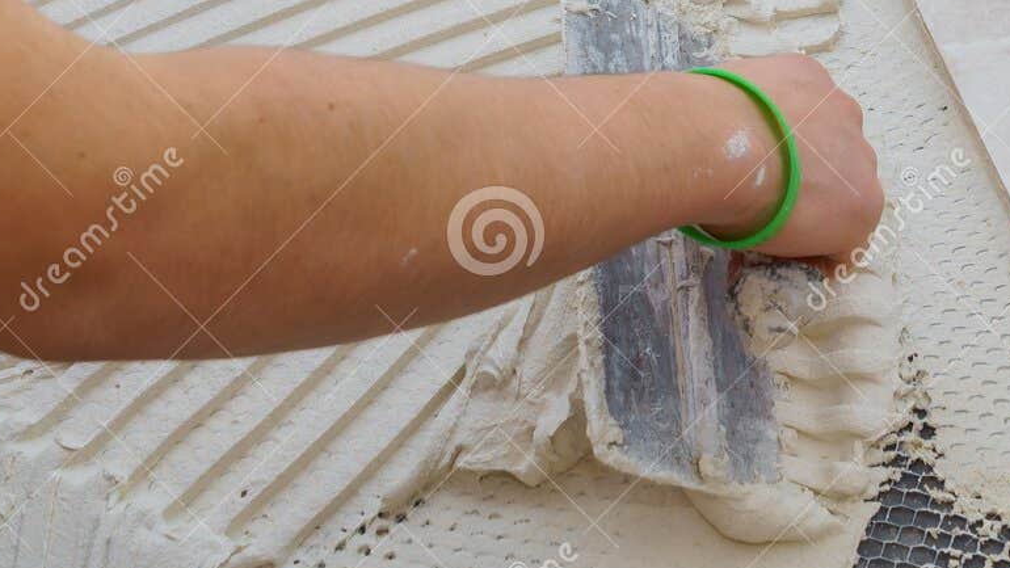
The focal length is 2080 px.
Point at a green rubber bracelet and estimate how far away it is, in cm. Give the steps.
Pixel: (786, 156)
Edge pixels: (748, 248), (761, 89)
Span in pixels = √((761 − 748)² + (248 − 89)²) = 160 px
Real span ≈ 6.3 cm
Distance = focal length × real span ÷ span in pixels = 2080 × 6.3 ÷ 160 = 81.9 cm
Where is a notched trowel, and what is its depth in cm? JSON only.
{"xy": [661, 284], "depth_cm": 86.3}
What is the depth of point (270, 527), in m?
0.832
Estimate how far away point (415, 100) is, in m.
0.659
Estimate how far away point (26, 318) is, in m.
0.603
